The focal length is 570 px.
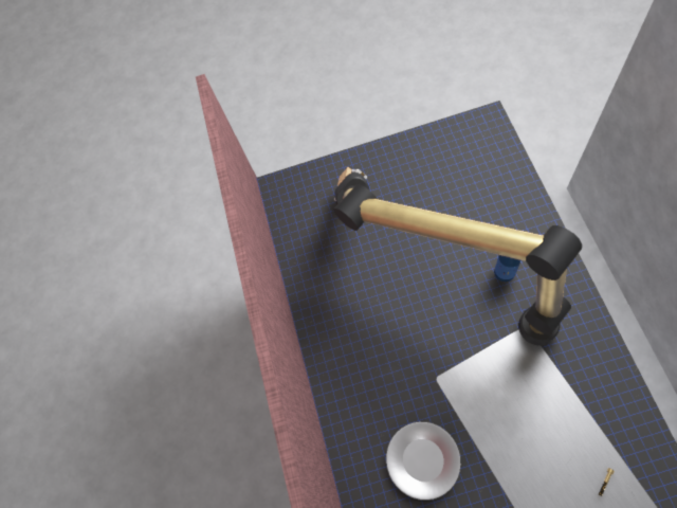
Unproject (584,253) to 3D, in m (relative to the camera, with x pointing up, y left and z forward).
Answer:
(0.002, -0.882, 2.037)

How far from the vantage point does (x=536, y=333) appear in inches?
47.89

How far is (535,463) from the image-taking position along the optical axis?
3.769 feet

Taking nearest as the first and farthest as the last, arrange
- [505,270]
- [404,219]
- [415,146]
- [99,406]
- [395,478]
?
[404,219] < [395,478] < [505,270] < [415,146] < [99,406]

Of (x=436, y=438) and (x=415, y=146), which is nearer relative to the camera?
(x=436, y=438)

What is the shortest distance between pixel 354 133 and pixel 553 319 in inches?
57.04

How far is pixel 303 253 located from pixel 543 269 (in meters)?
0.630

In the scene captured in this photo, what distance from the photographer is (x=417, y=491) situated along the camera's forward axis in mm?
1146

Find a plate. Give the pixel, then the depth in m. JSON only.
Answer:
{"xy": [423, 460], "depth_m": 1.175}

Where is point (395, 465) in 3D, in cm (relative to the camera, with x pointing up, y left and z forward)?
(-43.6, -11.7, 117.2)

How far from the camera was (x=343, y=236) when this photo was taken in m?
1.409

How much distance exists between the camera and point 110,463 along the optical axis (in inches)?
77.38

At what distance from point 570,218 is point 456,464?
1.257 m

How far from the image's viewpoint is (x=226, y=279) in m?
2.185

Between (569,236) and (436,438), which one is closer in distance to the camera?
(569,236)

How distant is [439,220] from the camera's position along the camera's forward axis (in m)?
1.027

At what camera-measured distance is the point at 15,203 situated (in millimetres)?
2466

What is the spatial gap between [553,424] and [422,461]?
28.1cm
